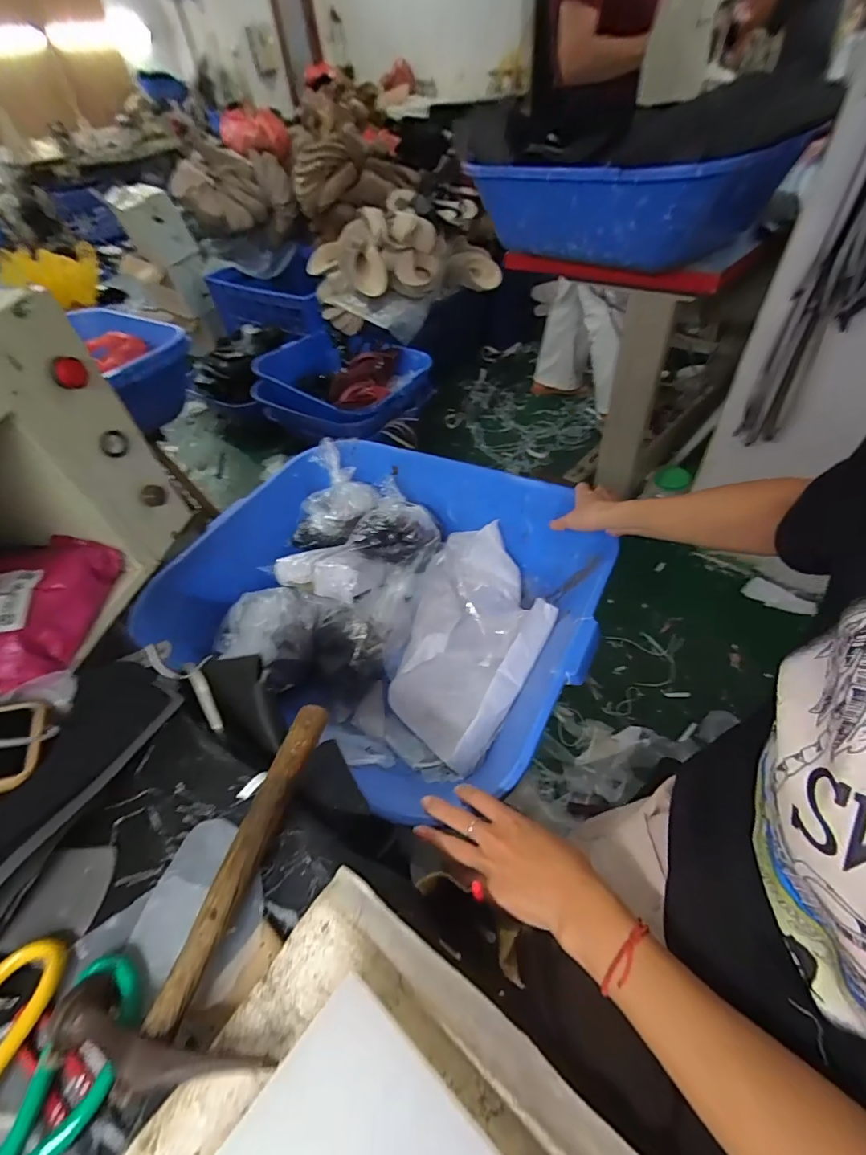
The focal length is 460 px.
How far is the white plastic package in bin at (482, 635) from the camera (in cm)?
69.5
